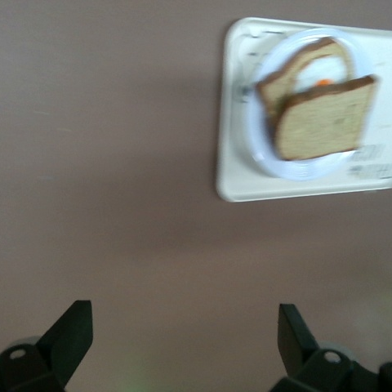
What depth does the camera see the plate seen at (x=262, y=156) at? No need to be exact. 48 centimeters
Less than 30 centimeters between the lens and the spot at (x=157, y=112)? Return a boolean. false
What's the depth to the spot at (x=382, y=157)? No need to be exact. 58 centimeters
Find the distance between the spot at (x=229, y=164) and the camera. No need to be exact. 50 centimeters
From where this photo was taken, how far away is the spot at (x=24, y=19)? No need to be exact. 37 centimeters
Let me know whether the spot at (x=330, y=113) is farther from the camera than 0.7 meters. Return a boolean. false
